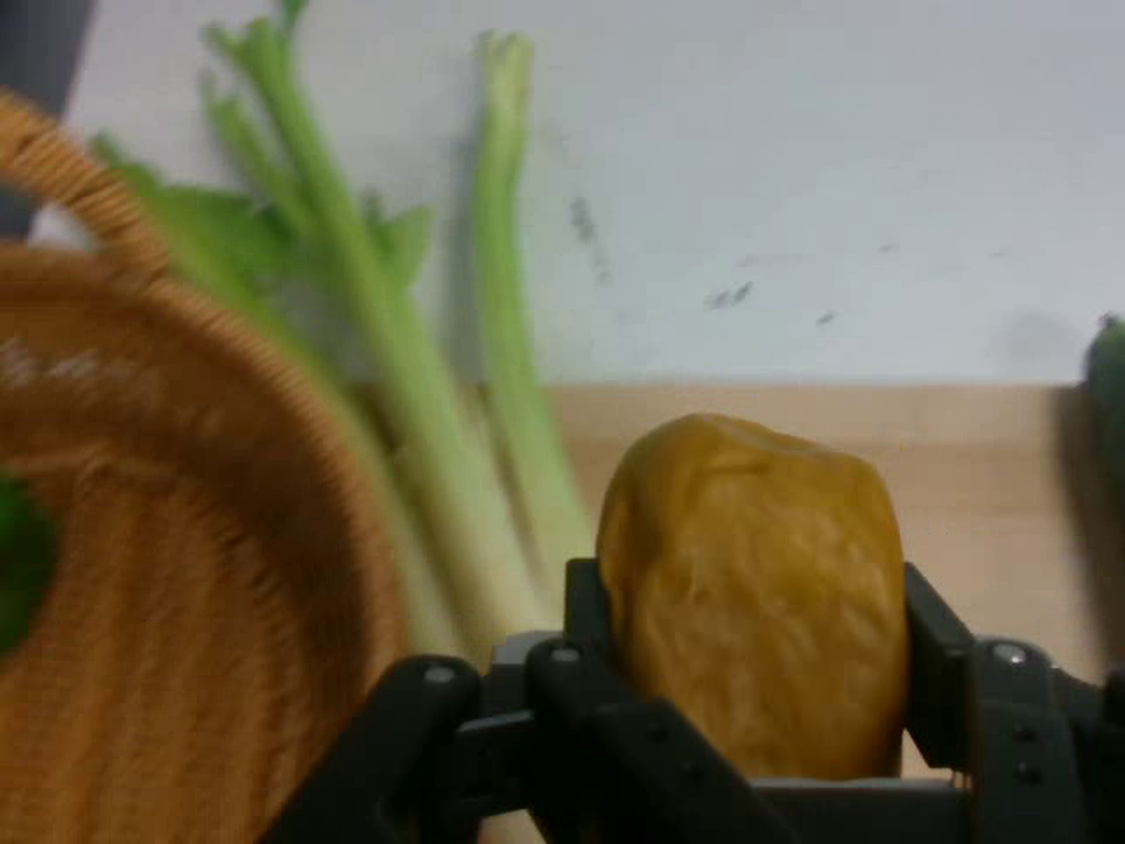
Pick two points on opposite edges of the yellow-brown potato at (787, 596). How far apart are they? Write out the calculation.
Actual size ≈ 4.2 cm
Opposite edges: (609, 596), (904, 596)
Size in pixels = 904 − 609 = 295 px
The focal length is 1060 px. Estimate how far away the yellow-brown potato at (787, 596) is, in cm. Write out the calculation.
Distance = focal length × actual size ÷ size in pixels = 1060 × 4.2 ÷ 295 = 15.1 cm
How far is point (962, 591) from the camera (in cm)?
31.6
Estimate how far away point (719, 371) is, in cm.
36.2
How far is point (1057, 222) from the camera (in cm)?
37.6
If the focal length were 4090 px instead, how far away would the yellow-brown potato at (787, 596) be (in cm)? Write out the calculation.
Distance = focal length × actual size ÷ size in pixels = 4090 × 4.2 ÷ 295 = 58.2 cm
